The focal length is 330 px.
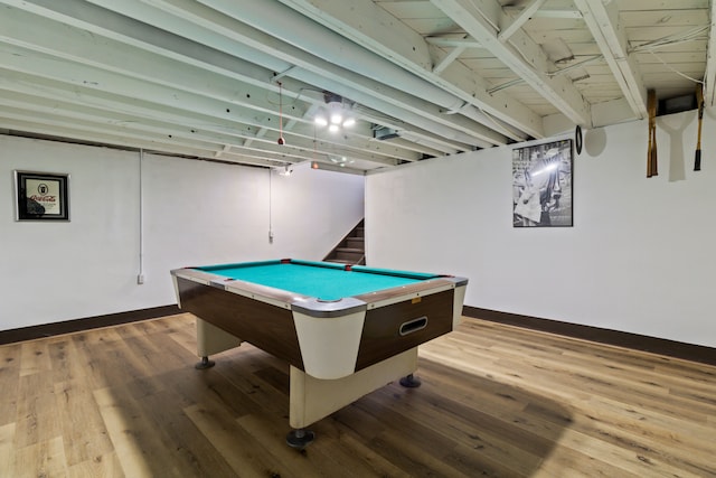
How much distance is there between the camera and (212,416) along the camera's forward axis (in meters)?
2.09

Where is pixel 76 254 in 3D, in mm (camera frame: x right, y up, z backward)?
(-3271, -182, -3865)

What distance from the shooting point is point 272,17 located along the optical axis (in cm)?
155

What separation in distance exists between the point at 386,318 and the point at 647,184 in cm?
302

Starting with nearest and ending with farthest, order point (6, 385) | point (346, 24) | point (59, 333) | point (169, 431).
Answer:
point (346, 24) < point (169, 431) < point (6, 385) < point (59, 333)

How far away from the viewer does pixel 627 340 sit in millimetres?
3195

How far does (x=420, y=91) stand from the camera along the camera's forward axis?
2.36 m

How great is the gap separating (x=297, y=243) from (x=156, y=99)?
3662mm

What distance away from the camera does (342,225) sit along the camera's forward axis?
22.2 ft

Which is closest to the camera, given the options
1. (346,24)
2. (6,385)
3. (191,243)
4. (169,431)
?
(346,24)

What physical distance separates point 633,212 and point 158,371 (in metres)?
4.50

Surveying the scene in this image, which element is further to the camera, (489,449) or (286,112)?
(286,112)

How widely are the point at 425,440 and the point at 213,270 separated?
224 cm

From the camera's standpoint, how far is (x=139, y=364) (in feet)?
9.52

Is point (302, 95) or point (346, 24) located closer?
point (346, 24)

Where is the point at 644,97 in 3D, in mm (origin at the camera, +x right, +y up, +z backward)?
(2365, 1162, -2740)

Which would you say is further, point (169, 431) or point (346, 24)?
point (169, 431)

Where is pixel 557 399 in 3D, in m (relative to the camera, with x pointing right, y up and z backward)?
(1.37, -1.09, -2.28)

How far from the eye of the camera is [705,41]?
2041 millimetres

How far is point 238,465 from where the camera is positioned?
1.66 metres

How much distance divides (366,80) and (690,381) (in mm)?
3285

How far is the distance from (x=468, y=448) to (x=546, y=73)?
2403 millimetres

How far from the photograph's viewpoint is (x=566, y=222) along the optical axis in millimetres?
3527
